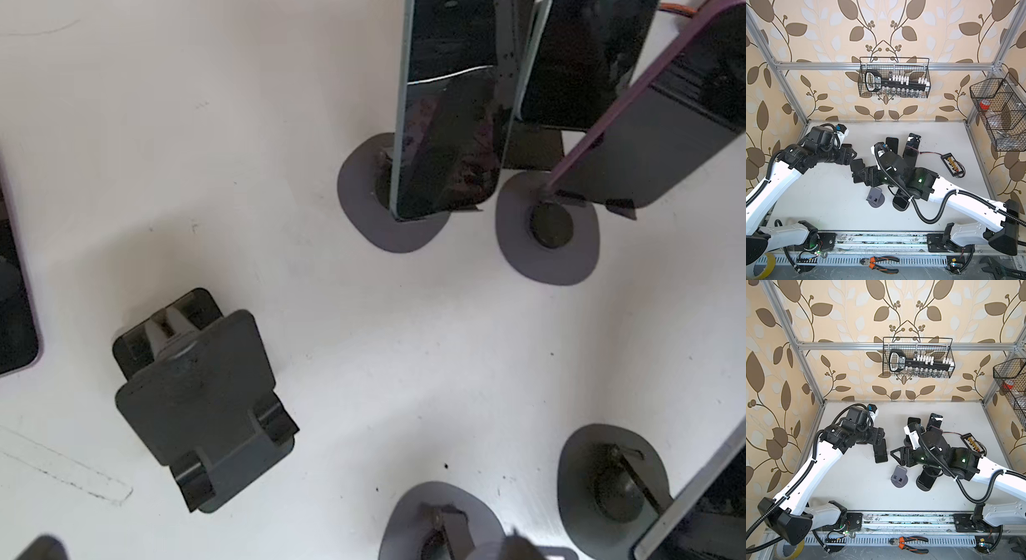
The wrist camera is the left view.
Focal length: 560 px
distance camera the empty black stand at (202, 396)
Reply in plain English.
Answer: The empty black stand at (202, 396) has a depth from the camera of 25.4 cm.
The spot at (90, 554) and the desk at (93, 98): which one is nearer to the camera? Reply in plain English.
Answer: Of the spot at (90, 554) and the desk at (93, 98), the camera is closer to the spot at (90, 554).
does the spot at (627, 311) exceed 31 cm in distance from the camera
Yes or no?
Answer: Yes.
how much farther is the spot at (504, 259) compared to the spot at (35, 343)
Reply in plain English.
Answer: With the spot at (35, 343) set to zero depth, the spot at (504, 259) sits at 11.4 cm.
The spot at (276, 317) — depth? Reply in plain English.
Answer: Measured from the camera, the spot at (276, 317) is 36.8 cm away.
